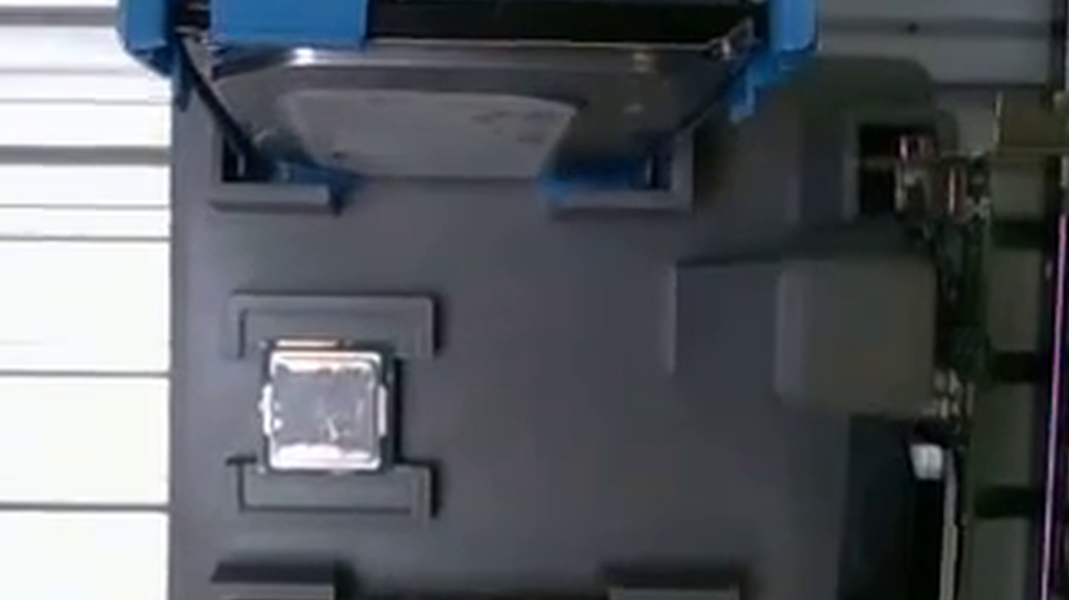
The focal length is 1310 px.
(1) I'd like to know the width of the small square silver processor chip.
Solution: My estimate is 1.4 in.
